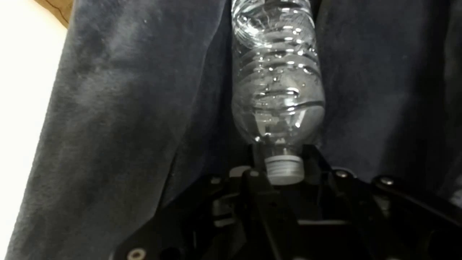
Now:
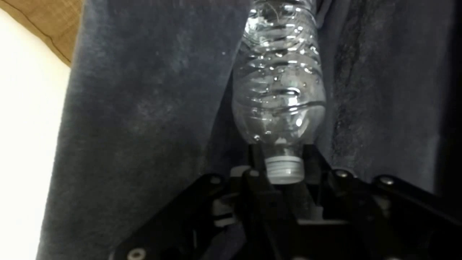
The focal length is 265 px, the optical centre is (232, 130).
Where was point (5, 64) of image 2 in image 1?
[15, 37]
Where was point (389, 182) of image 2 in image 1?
on the gripper
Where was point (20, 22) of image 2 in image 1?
out of view
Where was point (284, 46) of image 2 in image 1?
moved
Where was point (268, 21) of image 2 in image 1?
moved
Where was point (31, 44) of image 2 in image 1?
[40, 16]
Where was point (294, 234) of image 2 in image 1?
on the gripper
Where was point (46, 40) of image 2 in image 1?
[54, 12]
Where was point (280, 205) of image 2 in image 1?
on the gripper
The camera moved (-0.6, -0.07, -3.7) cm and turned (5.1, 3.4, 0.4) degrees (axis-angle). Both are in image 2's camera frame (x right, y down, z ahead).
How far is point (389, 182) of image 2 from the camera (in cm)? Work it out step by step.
Same point in image 1: it moves with the camera, so can't triangulate
Depth ≈ 11.6 cm
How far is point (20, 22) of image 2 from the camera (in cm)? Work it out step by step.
Same point in image 1: out of view, so can't triangulate
Depth ≈ 85.2 cm
